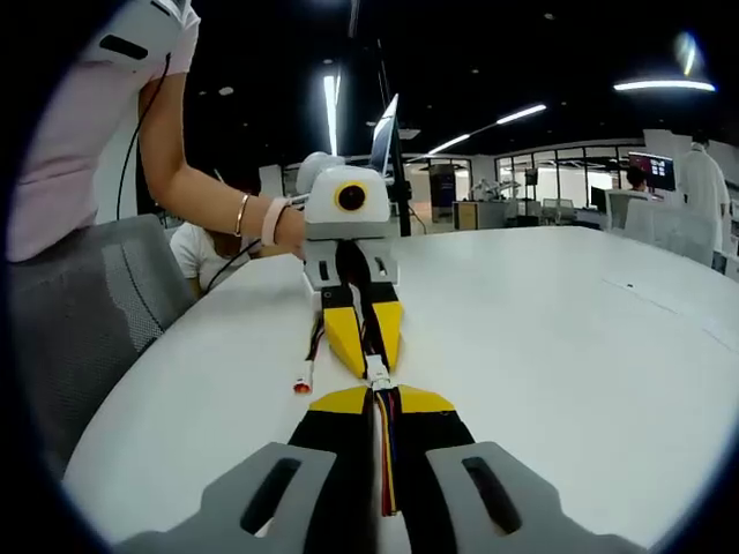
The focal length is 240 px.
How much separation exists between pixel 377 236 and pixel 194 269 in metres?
0.653

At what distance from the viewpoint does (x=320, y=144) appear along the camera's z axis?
193.48 inches

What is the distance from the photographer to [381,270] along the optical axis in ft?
0.672

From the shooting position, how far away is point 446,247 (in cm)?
49.8

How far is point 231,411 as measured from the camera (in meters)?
0.117

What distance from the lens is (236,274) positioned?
0.461 meters

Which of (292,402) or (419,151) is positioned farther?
(419,151)

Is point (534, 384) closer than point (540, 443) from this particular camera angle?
No

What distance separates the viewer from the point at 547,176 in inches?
168.65

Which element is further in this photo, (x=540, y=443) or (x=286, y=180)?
(x=286, y=180)

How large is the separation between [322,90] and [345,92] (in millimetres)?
467

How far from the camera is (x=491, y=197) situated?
4.590 metres

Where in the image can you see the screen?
[662, 172]

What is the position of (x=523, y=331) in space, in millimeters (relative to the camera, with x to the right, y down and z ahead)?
(120, 42, 173)

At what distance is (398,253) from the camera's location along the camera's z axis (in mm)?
478

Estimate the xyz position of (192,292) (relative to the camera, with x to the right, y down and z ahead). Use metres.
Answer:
(-0.312, 0.019, 0.325)

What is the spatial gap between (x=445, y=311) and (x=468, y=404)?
0.119m

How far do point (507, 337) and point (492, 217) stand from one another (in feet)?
16.355
